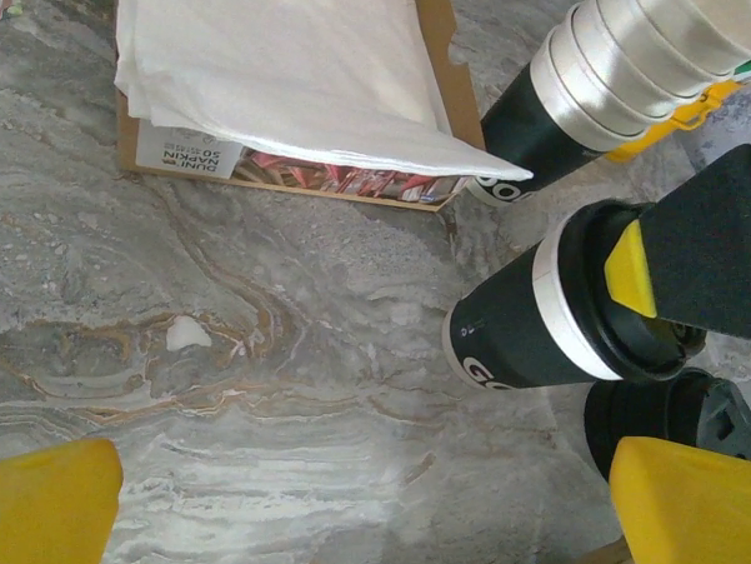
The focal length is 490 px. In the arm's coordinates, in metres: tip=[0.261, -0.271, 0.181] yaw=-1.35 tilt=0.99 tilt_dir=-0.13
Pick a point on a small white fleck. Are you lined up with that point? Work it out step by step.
Small white fleck: pixel (186, 333)
Going straight down, the gripper lands at: (200, 498)
Error right in the image ≈ -0.018 m
Error up in the image ≈ 0.076 m
Image right, in the arm's axes = (cos(yaw), sin(yaw)) = (cos(-1.35), sin(-1.35)) = (0.219, -0.976)
Image up, in the arm's axes = (-sin(yaw), cos(yaw)) = (0.976, 0.219)
Move = error right * image right + error up * image up = -0.018 * (0.219, -0.976) + 0.076 * (0.976, 0.219) = (0.070, 0.034) m
Goal = tip + move = (0.261, -0.271) + (0.070, 0.034) = (0.331, -0.237) m
Distance to move = sqrt(0.070^2 + 0.034^2) = 0.078 m
Lined up (within 0.02 m)? 0.078 >= 0.02, so no
